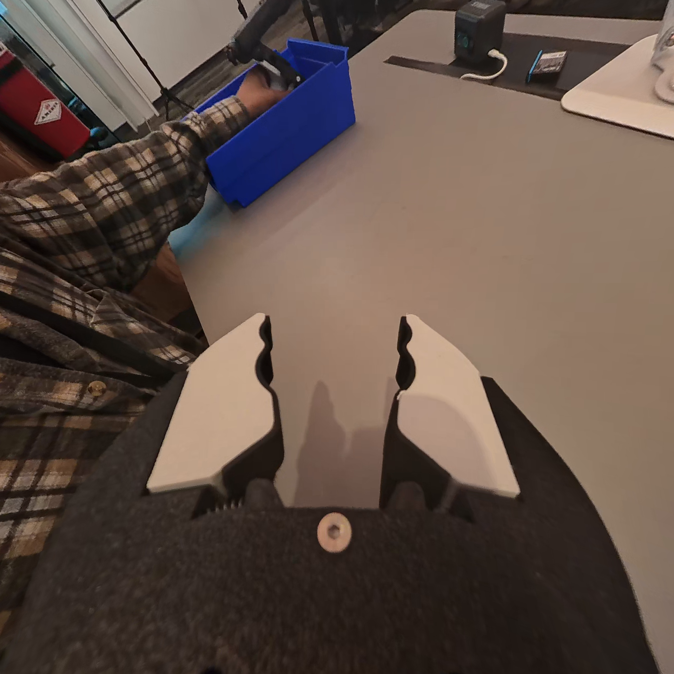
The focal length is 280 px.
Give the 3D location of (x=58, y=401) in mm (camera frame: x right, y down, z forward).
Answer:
(-245, 57, 249)

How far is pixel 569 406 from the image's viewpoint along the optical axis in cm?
22.8

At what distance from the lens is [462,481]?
61 millimetres

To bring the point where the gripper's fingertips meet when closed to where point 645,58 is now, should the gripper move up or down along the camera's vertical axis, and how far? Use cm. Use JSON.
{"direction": "up", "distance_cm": 34.2}

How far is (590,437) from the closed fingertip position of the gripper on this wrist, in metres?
0.223

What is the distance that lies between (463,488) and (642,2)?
279.8cm

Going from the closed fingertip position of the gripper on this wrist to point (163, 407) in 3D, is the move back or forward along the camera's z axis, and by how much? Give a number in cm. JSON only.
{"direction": "back", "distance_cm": 6.6}

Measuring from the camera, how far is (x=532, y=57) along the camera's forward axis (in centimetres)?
43.9

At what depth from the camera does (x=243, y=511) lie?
5.2cm

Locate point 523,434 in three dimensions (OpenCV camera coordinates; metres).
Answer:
(0.047, 0.025, 0.072)

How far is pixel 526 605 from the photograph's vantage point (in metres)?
0.042

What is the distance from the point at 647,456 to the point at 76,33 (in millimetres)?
5281

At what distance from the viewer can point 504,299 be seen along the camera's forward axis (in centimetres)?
28.6

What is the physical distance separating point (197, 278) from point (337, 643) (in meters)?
0.512

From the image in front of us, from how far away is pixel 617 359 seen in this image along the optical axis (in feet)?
0.759

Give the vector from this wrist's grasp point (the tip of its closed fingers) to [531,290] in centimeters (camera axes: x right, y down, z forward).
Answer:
(19.2, -3.7, 13.7)

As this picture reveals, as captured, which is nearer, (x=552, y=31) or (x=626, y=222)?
(x=626, y=222)

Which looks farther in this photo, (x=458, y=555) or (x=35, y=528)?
(x=35, y=528)

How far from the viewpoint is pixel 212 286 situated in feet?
1.482

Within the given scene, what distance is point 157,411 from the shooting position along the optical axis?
7.6 cm

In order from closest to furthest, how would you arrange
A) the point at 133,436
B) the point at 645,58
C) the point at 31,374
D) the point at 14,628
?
the point at 133,436 → the point at 14,628 → the point at 31,374 → the point at 645,58

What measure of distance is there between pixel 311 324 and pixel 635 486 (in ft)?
1.014

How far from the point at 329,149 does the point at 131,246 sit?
375 mm

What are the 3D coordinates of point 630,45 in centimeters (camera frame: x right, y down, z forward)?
(39.6, -39.4, 38.2)

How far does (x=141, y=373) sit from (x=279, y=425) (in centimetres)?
34.9

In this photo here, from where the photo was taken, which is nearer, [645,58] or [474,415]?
[474,415]

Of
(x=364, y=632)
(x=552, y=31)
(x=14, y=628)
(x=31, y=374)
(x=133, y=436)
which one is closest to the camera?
(x=364, y=632)
